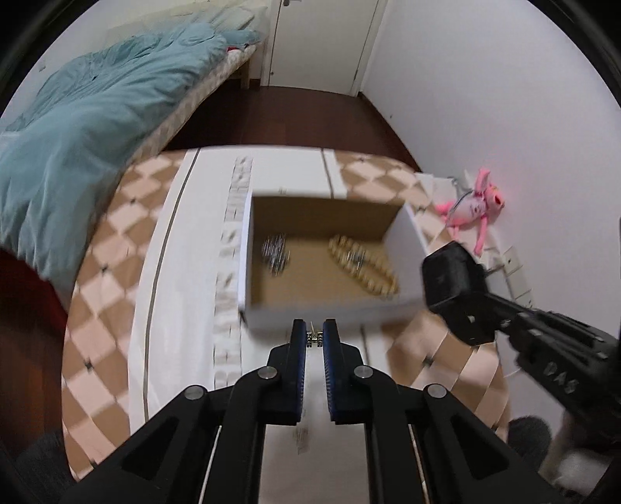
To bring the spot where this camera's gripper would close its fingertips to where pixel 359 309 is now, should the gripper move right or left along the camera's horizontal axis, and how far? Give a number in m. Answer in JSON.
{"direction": "right", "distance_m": 0.039}

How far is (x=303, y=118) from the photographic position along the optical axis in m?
1.408

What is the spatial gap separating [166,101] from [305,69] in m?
1.884

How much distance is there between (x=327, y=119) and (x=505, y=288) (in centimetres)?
149.1

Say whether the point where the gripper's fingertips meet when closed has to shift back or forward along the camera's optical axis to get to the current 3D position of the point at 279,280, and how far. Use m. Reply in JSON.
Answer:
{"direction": "forward", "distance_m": 0.124}

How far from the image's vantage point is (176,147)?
103.8cm

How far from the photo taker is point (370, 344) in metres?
0.235

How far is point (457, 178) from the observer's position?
0.843 meters

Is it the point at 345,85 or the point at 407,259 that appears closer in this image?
the point at 407,259

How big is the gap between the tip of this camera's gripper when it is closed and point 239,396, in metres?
0.074

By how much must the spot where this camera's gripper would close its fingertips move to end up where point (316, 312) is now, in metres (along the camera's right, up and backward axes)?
(0.004, -0.003, -0.051)

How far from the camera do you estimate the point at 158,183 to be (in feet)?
0.989

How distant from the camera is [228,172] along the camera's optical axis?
13.22 inches

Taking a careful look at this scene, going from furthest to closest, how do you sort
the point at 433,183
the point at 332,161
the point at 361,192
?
1. the point at 433,183
2. the point at 332,161
3. the point at 361,192

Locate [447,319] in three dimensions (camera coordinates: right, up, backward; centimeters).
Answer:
(8.2, -3.4, -12.5)

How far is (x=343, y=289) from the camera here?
263 millimetres

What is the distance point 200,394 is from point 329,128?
1.621 meters

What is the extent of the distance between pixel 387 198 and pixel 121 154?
1.583 ft

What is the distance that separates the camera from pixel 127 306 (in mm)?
201

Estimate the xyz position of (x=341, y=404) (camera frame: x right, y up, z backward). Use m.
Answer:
(0.009, -0.042, -0.063)

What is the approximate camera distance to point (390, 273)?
281 millimetres

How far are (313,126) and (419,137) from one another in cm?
67.4

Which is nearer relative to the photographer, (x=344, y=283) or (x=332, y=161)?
(x=344, y=283)

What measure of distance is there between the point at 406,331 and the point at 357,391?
0.209 meters

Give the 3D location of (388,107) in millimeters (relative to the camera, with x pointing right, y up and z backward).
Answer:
(567, 1156, -1426)

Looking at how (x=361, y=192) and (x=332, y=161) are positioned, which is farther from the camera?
(x=332, y=161)

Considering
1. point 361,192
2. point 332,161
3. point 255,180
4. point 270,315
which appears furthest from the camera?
point 332,161
